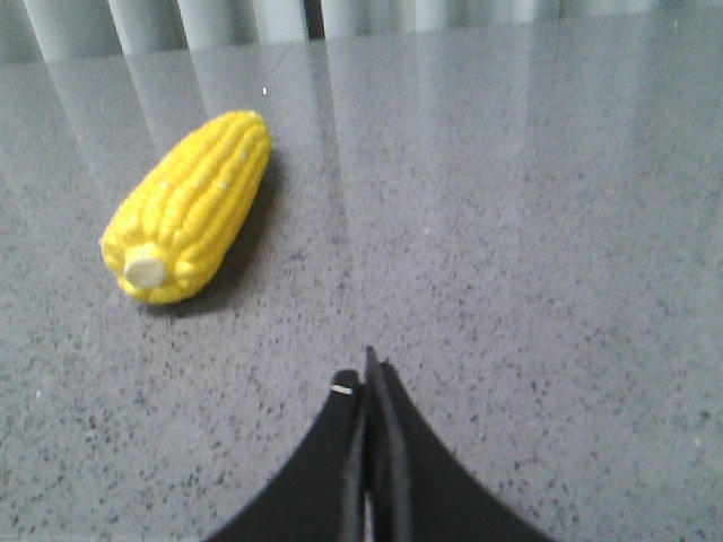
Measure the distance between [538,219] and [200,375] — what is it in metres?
0.177

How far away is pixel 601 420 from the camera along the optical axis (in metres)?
0.175

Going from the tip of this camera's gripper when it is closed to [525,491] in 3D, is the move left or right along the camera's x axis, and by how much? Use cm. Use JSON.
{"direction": "right", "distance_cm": 4.4}

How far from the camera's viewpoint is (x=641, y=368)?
192 mm

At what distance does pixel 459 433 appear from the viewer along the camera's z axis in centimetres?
17.6

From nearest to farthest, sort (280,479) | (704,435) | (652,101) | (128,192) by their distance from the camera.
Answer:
(280,479) < (704,435) < (128,192) < (652,101)

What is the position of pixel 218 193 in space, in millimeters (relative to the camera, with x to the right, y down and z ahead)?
(-63, -29, 250)

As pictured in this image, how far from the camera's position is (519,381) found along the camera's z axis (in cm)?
19.2

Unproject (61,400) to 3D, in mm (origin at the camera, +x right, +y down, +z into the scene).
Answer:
(-108, 52, 205)

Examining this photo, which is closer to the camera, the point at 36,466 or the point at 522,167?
the point at 36,466

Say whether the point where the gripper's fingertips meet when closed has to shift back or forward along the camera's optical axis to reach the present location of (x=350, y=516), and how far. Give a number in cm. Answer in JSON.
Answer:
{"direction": "back", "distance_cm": 5.1}

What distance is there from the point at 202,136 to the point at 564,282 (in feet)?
0.635

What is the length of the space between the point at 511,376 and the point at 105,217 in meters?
0.250

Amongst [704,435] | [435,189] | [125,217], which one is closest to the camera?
[704,435]

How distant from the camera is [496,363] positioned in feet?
0.656

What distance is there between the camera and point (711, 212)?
27.1cm

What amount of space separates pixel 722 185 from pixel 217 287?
0.262 m

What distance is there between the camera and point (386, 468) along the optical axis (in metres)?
0.077

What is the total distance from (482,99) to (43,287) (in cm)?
33.5

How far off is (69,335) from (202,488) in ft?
0.355

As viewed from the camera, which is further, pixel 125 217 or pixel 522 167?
pixel 522 167

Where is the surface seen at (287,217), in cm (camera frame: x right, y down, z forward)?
(-3.9, -2.2, 30.8)

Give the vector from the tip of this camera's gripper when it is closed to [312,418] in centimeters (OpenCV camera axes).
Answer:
(-1.8, 2.2, 7.0)

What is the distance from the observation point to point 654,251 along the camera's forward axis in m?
0.249

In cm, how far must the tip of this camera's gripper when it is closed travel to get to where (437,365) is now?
8.9

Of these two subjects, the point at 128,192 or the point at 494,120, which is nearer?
the point at 128,192

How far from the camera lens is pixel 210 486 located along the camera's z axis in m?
0.168
